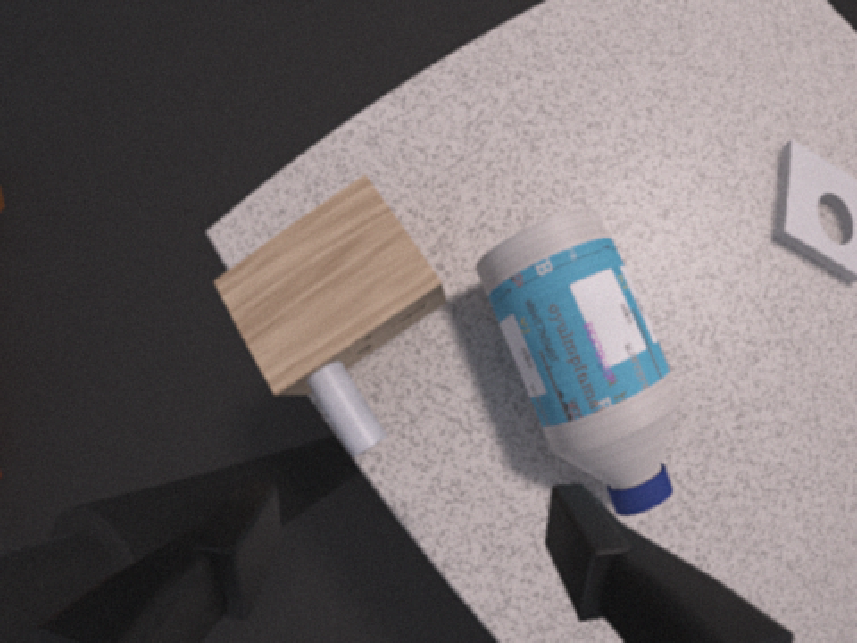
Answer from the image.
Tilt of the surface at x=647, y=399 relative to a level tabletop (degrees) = 14
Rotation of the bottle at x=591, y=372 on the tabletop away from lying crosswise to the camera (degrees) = 68
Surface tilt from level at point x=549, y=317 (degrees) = 30
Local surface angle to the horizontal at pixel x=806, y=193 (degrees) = 0
